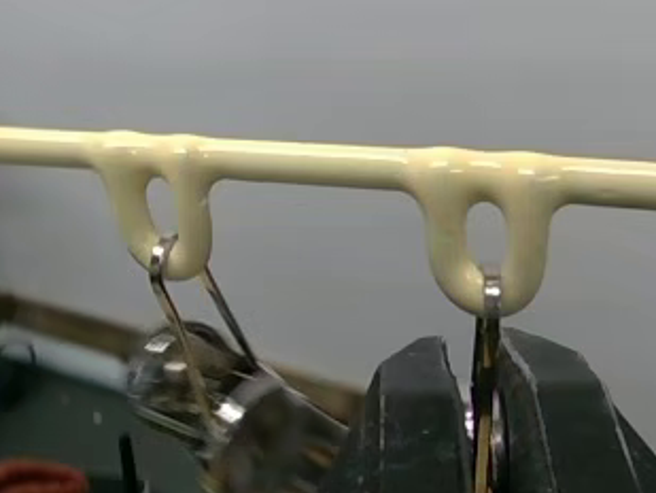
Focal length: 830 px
When the spot at (145, 154) and the spot at (502, 336) are compared by camera distance, the farther is the spot at (145, 154).
The range from the camera to the spot at (550, 470) is 7.0 centimetres.
From where the picture was taken, the spot at (531, 285) is about 10.1 centimetres away.
In this photo, of the spot at (610, 457) and the spot at (461, 156), the more distant one is the spot at (461, 156).
